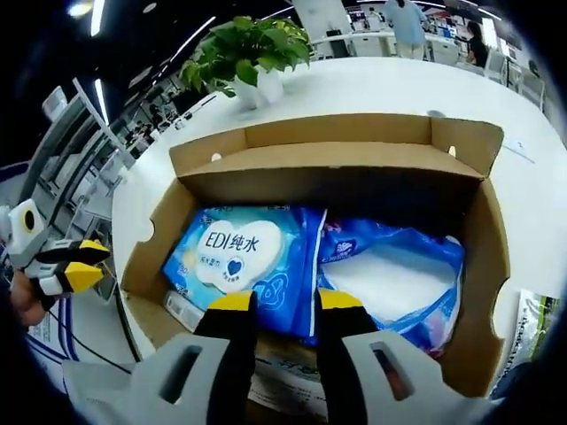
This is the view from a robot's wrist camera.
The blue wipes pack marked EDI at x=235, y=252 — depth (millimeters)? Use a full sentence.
Relative to the camera, the blue wipes pack marked EDI at x=235, y=252 sits at a depth of 159 millimeters.
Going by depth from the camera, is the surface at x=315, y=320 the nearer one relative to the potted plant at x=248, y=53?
Yep.
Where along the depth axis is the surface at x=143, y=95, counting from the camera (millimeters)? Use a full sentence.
In this image, the depth of the surface at x=143, y=95 is roughly 3641 millimeters.
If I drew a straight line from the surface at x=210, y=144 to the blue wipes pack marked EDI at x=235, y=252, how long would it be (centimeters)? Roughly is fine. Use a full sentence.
The distance separating the surface at x=210, y=144 and the blue wipes pack marked EDI at x=235, y=252 is roughly 17 centimeters.
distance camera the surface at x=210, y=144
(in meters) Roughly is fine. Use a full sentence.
The distance from the camera to the surface at x=210, y=144 is 0.24 meters.
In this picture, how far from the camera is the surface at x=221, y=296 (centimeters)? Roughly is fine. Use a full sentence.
Seen from the camera, the surface at x=221, y=296 lies at a depth of 15 centimeters.
